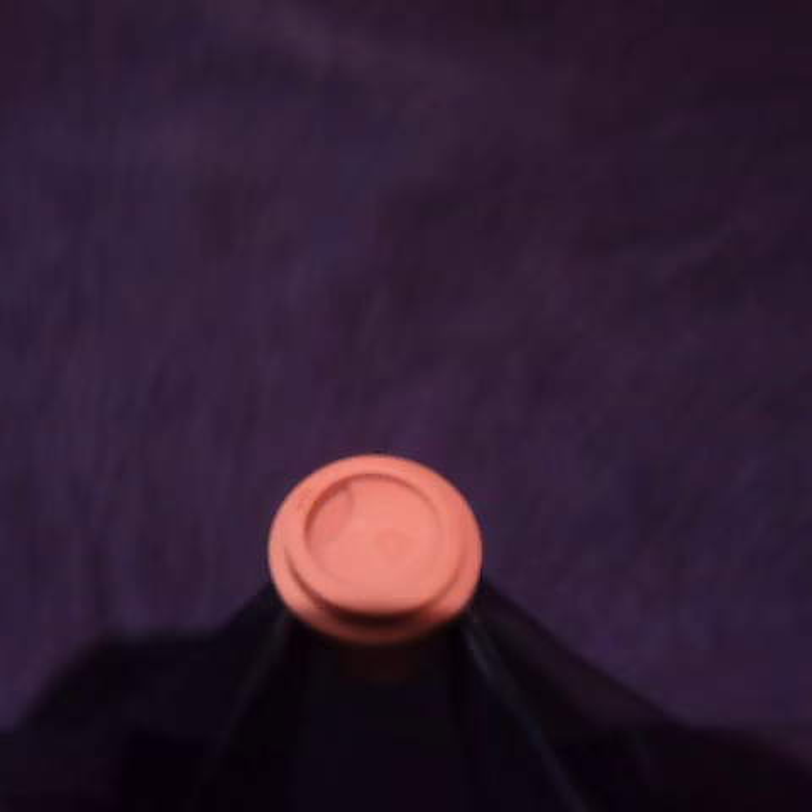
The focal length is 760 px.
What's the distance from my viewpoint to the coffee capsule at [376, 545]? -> 9.4 cm
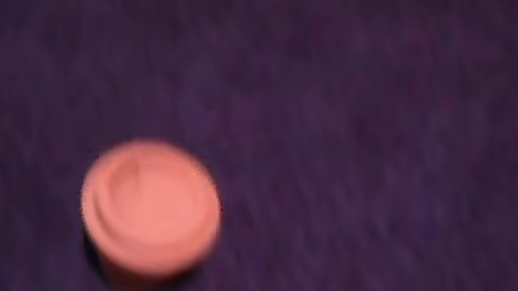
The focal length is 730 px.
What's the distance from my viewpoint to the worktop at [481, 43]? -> 26.5 cm
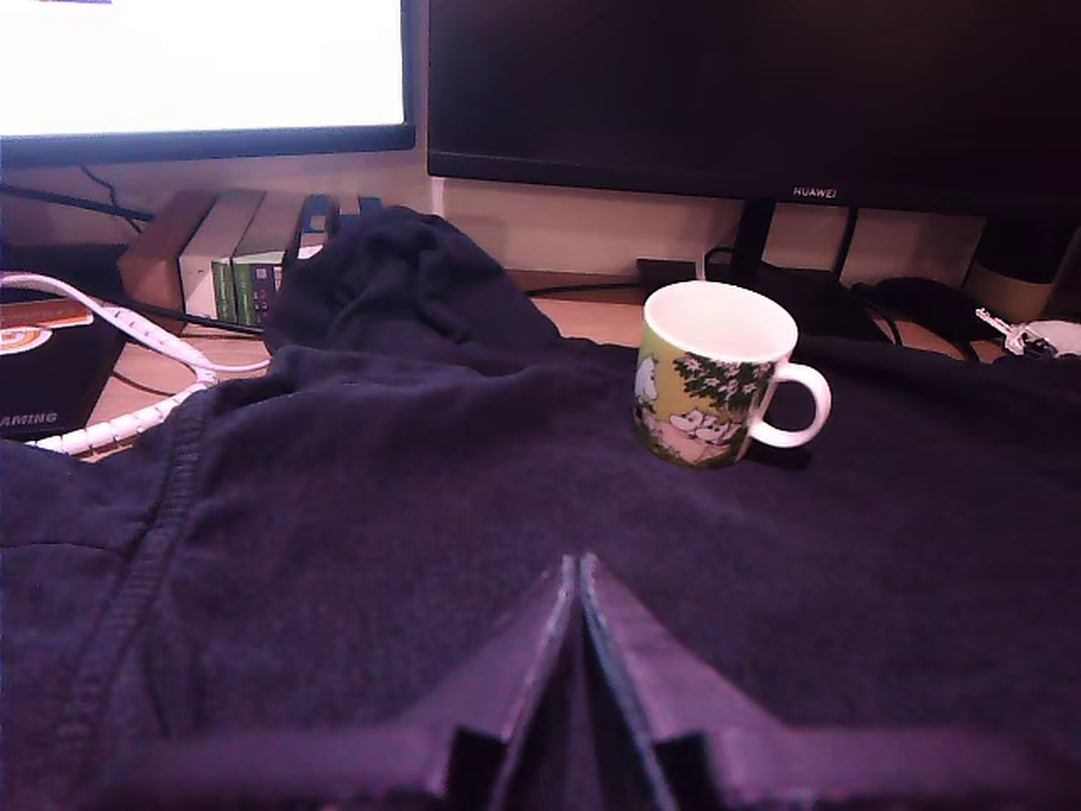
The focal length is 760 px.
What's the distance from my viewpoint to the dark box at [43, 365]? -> 43.9 cm
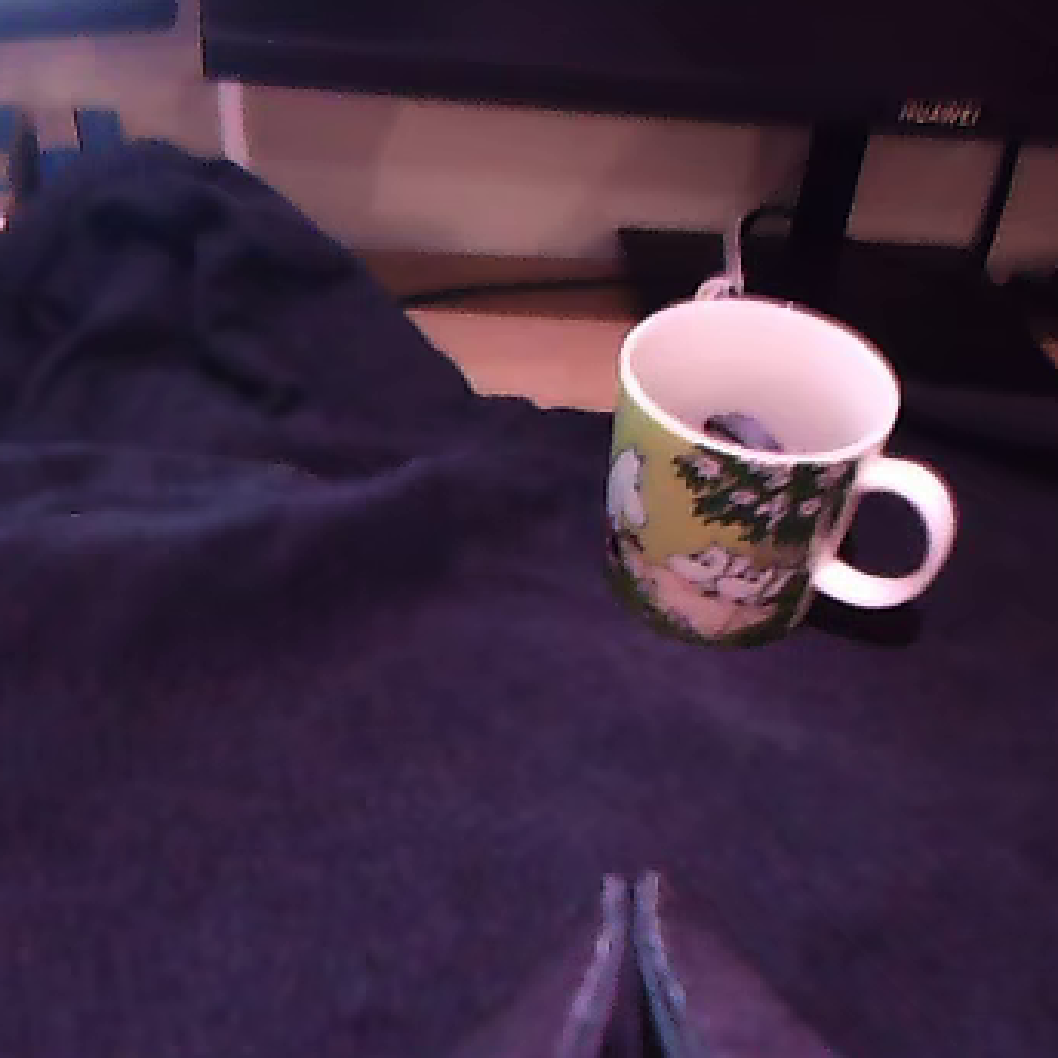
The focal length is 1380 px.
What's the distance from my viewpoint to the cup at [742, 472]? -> 38.3 cm
